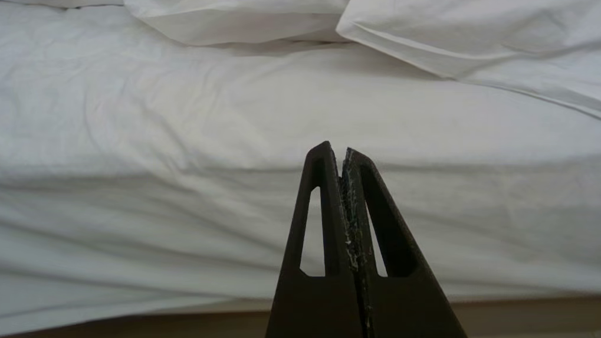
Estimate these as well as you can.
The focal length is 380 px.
**i need the depth for the spot at pixel (281,147)
Measure in cm.**
38.6 centimetres.

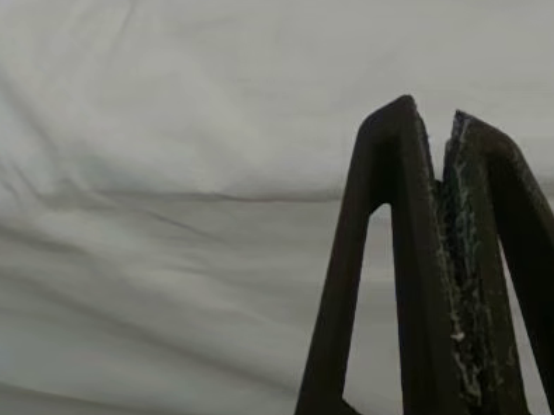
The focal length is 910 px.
**i need the depth for the spot at pixel (41,91)
Measure in cm.**
38.3 centimetres.

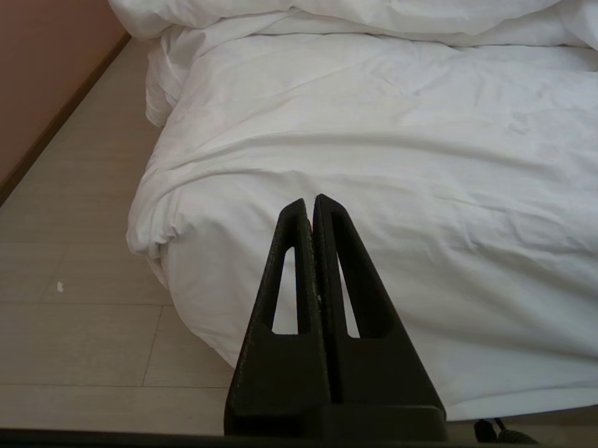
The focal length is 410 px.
**i need the depth for the spot at pixel (132,300)
Measure in cm.**
92.3 centimetres.

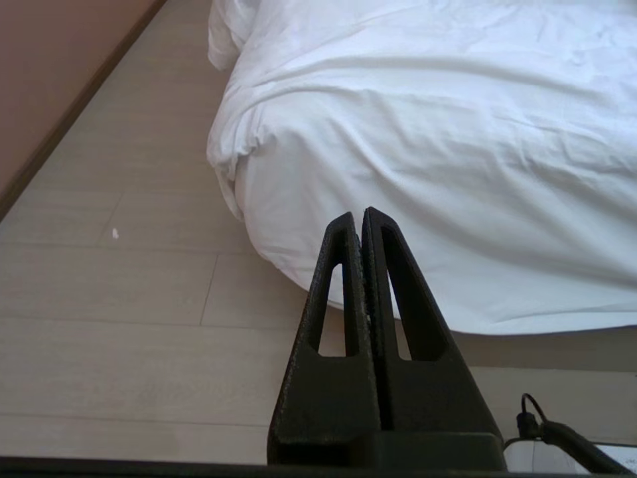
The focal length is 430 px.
**i need the depth for the spot at pixel (527,75)
Measure in cm.**
43.9 centimetres.

